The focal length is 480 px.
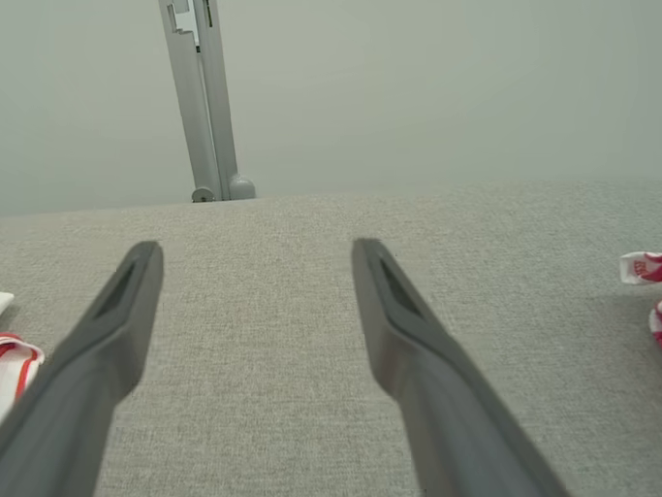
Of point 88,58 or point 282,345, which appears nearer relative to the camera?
point 282,345

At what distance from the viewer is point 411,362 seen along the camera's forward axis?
0.082m

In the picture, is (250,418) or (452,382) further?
(250,418)

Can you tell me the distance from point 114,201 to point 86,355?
711 millimetres

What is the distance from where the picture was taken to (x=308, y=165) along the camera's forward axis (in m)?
0.724

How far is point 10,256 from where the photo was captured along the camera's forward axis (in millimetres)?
337

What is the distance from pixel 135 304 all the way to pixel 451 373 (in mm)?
56

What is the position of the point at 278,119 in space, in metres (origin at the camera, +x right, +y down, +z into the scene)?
(-0.075, -0.185, 0.680)

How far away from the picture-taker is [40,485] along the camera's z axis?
56 mm

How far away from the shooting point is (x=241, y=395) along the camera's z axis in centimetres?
23.6

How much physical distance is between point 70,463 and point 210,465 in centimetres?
16.0

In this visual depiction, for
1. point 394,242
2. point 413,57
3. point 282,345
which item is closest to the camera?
point 282,345

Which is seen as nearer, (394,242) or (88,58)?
(394,242)

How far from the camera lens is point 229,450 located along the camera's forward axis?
213 millimetres

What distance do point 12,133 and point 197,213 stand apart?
1.485 feet

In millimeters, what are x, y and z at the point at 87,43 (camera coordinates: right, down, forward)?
(-323, -275, 578)

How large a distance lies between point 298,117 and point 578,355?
50.6 cm

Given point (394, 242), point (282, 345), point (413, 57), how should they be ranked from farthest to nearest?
point (413, 57), point (394, 242), point (282, 345)

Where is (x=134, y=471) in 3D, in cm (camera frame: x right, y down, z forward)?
(-8.6, 9.8, 20.2)

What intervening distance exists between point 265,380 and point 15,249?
25.1 centimetres

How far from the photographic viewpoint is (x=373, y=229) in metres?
0.370

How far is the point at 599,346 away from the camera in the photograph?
0.273 meters

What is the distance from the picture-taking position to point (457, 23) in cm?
62.8
